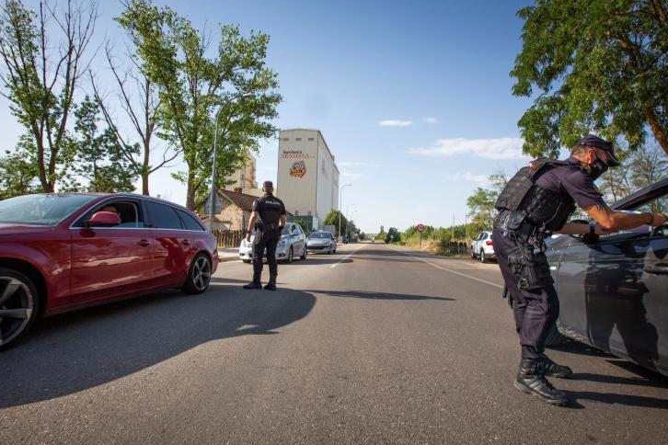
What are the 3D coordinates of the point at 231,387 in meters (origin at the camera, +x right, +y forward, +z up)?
(-0.69, 2.66, -1.11)

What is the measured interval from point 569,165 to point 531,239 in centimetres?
57

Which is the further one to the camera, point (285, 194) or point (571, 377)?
point (285, 194)

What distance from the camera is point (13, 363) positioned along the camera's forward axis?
299 centimetres

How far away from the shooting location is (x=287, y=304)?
5705mm

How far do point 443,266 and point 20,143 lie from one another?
67.1 feet

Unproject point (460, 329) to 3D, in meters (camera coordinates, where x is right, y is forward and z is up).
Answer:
(1.47, 4.49, -1.24)

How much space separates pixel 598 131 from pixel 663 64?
241 cm

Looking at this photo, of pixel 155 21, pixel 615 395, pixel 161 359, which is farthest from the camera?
pixel 155 21

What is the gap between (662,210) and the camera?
291 centimetres

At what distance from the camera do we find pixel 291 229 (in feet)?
52.6

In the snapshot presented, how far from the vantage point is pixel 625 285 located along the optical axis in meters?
2.64

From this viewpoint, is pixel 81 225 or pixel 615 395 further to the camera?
pixel 81 225

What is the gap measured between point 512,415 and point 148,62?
85.8 ft

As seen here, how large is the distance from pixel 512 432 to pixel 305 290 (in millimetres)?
5269

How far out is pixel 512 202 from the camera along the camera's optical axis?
2.77m

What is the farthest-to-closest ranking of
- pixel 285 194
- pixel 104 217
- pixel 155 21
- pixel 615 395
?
1. pixel 285 194
2. pixel 155 21
3. pixel 104 217
4. pixel 615 395

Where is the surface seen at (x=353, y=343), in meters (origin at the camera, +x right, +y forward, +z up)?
(0.19, 3.80, -1.18)

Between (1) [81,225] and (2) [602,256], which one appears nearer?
(2) [602,256]

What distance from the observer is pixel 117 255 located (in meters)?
4.47

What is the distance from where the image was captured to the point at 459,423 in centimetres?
219

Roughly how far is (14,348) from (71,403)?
4.83 ft

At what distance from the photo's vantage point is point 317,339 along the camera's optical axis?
3900 millimetres
